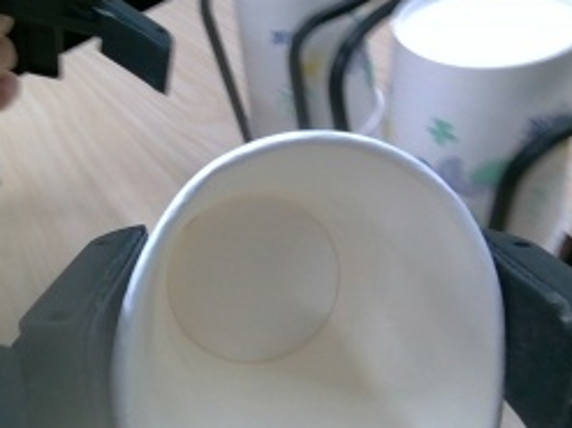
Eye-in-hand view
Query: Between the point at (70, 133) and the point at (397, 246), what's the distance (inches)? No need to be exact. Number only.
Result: 15
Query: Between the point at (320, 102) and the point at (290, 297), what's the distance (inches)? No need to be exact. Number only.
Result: 5
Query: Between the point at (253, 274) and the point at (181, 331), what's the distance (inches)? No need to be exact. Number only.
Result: 1
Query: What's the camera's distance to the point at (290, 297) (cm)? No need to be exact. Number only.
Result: 13
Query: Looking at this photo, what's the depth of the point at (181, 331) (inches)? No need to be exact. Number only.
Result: 5
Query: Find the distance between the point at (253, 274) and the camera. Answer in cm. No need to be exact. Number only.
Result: 12
